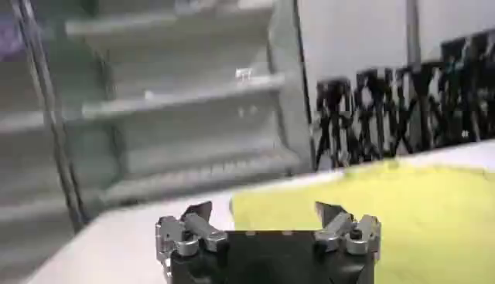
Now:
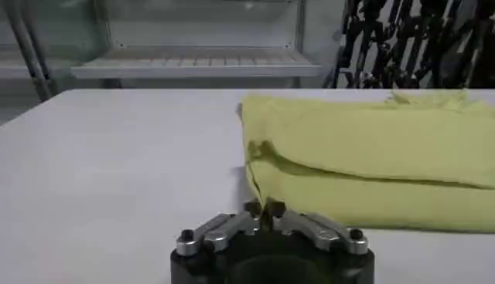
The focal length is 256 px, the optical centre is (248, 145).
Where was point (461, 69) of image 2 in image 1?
[424, 134]
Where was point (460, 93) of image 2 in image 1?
[400, 160]
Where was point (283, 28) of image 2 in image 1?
[268, 130]
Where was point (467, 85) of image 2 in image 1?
[432, 145]
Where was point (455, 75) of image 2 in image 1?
[421, 139]
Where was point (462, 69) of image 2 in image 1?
[424, 134]
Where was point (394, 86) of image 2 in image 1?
[372, 158]
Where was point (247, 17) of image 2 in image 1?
[237, 127]
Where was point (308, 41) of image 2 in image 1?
[289, 137]
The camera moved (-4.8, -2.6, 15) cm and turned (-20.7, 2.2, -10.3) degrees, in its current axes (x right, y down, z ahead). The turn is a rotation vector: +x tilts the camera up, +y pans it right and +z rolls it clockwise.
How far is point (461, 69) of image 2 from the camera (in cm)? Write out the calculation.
In image 1: (424, 134)
Lens distortion: small
With the camera's turn undone = (424, 134) rotated by (20.7, -2.2, 10.3) degrees = (428, 71)
Parallax in x = 428 - 461 = -33 px
Pixels from centre = 428 - 248 = 180 px
Depth = (focal length * move right - pixels from centre * move ahead) / parallax = (256 * (-4.8) - 180 * 15) / (-33) = (-1228.8 - 2700) / (-33) = -3928.8 / (-33) = 119.1 cm
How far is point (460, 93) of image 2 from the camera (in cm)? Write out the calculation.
In image 1: (400, 160)
Lens distortion: small
With the camera's turn undone = (400, 160) rotated by (20.7, -2.2, 10.3) degrees = (394, 93)
Parallax in x = 394 - 460 = -66 px
Pixels from centre = 394 - 248 = 146 px
Depth = (focal length * move right - pixels from centre * move ahead) / parallax = (256 * (-4.8) - 146 * 15) / (-66) = (-1228.8 - 2190) / (-66) = -3418.8 / (-66) = 51.8 cm
